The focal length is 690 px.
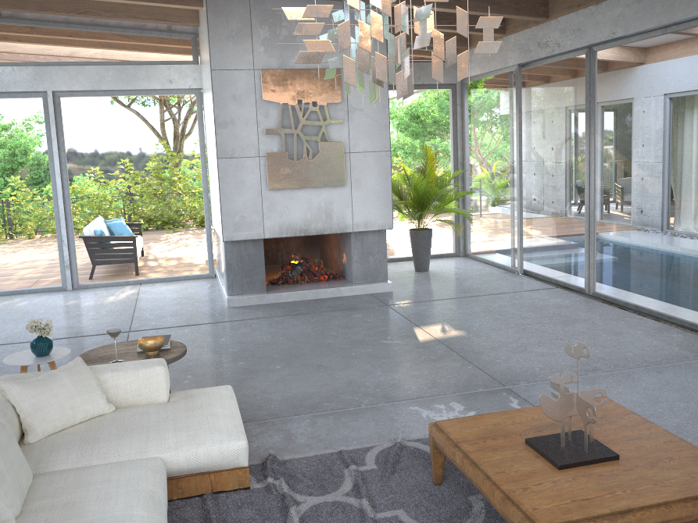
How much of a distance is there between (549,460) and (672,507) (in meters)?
0.54

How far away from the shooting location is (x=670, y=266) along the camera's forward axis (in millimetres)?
6495

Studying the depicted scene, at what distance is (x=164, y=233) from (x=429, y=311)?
433cm

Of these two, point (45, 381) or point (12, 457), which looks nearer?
point (12, 457)

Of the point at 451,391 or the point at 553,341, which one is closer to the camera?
the point at 451,391

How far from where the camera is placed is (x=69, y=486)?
3110mm

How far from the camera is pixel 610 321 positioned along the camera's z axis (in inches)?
263

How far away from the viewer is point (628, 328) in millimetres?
6397

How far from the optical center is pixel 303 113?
7906 millimetres

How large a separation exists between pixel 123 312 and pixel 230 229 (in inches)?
61.9

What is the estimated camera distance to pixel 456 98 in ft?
34.7

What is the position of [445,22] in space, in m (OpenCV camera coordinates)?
(1.21, -3.02, 8.67)

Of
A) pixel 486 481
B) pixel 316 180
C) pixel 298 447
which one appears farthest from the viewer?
pixel 316 180

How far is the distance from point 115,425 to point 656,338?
4554 millimetres

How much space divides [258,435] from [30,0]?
6809 millimetres

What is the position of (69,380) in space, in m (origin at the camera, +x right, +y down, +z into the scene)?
(-1.56, 0.66, 3.90)

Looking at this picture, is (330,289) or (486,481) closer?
(486,481)

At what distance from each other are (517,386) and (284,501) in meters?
2.18

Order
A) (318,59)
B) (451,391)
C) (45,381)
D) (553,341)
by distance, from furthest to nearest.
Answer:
(553,341) → (451,391) → (45,381) → (318,59)

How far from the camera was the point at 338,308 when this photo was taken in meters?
7.72

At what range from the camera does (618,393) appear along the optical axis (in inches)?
188

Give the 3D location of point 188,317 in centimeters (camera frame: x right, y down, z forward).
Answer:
(-176, 61, 764)

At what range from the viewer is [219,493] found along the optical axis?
3.63 meters
